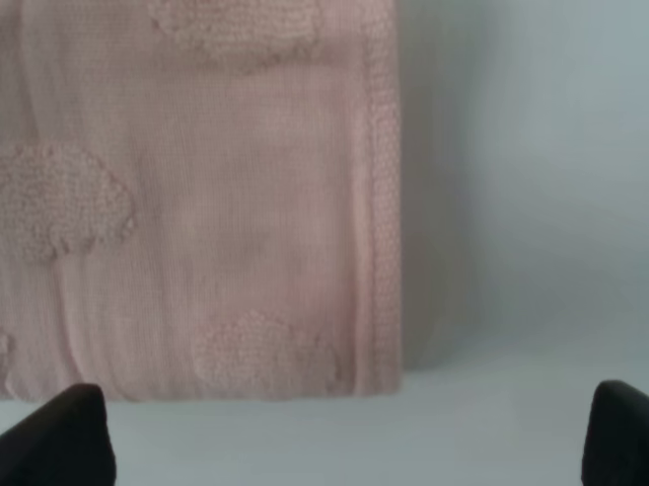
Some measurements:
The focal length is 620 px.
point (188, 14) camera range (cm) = 14.2
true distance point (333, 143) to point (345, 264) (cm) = 3.1
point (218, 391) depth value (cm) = 16.8
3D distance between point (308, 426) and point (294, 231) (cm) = 6.7
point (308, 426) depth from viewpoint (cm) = 19.0
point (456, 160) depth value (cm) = 16.3
